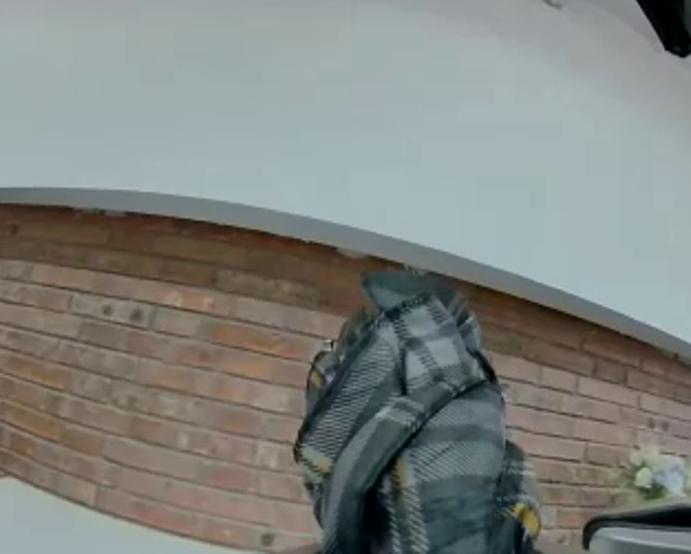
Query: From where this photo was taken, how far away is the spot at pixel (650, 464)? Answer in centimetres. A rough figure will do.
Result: approximately 45 centimetres
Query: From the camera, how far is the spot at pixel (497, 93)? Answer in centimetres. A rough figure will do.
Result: approximately 87 centimetres
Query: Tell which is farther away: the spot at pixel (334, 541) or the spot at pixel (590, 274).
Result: the spot at pixel (590, 274)
